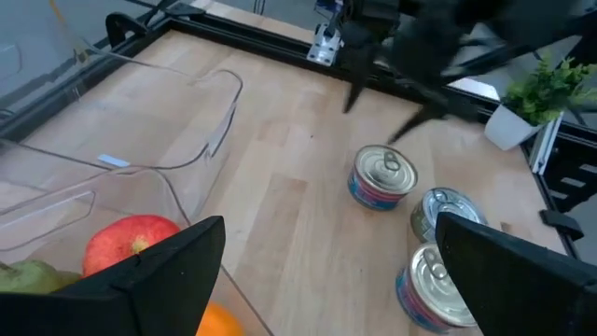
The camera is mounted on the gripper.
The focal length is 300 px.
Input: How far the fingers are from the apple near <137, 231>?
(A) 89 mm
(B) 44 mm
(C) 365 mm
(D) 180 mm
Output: D
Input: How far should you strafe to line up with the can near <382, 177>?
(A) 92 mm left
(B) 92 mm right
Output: B
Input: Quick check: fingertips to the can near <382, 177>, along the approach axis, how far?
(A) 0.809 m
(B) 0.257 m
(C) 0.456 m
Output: B
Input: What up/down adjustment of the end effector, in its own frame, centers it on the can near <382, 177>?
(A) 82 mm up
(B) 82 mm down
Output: B
